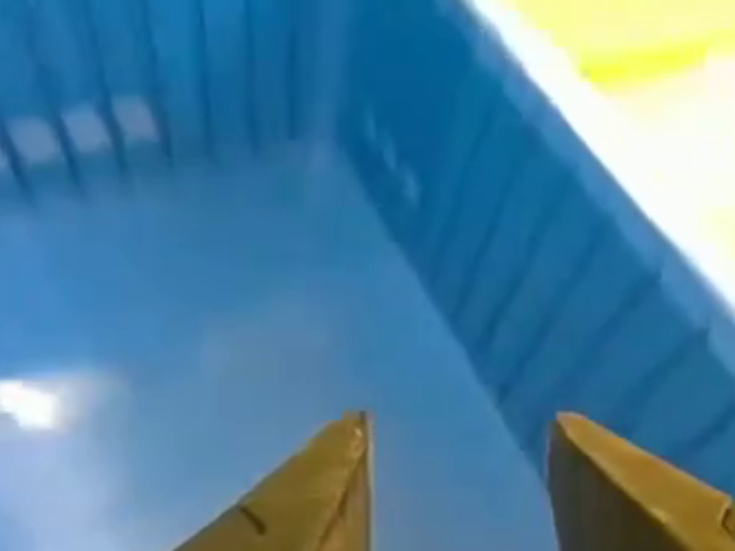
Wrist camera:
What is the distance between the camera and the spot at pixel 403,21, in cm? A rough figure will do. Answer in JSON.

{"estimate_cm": 42}

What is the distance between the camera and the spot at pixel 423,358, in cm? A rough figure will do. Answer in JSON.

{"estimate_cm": 46}

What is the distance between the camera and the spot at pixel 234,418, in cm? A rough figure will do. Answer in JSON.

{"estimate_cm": 43}

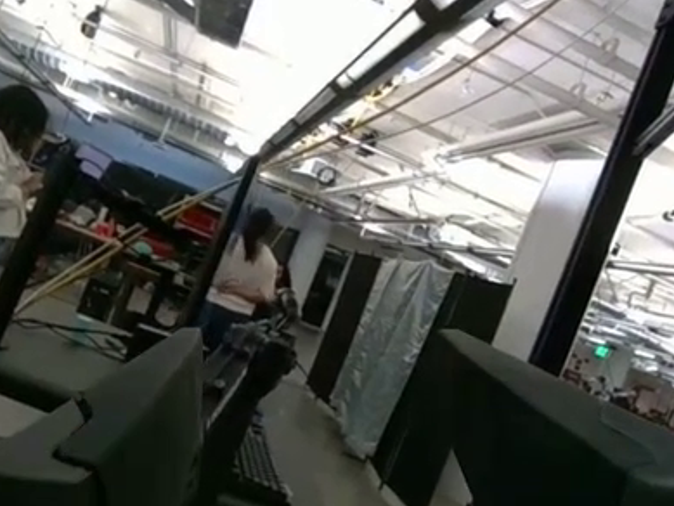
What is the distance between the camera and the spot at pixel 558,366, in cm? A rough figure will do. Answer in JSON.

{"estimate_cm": 74}

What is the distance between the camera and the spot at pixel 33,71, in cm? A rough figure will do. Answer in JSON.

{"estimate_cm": 461}

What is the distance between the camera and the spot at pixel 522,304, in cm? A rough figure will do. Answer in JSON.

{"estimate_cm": 395}

